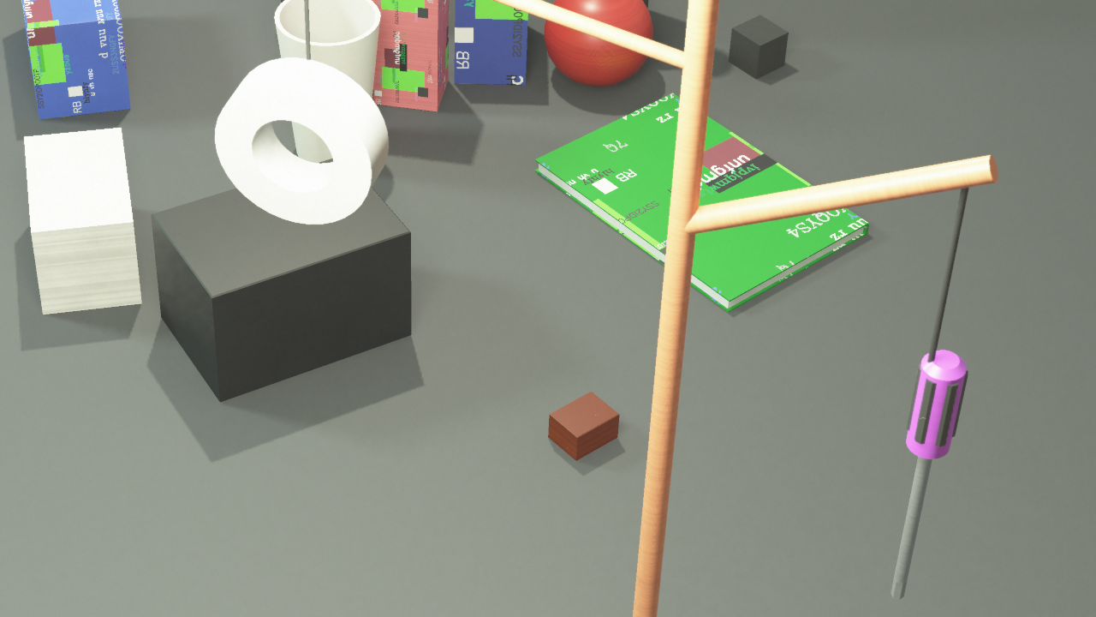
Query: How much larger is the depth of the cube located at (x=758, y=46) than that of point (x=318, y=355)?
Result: That's about 0.24 m.
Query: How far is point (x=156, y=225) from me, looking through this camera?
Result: Roughly 1.27 m.
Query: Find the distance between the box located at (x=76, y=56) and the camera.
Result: The box located at (x=76, y=56) sits about 1.45 m away.
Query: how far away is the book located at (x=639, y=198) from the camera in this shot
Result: Looks like 1.42 m.
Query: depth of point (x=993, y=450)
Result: I'd say 1.27 m.
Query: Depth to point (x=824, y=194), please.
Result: 0.77 m.
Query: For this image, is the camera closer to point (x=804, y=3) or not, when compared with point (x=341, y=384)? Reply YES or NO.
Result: NO
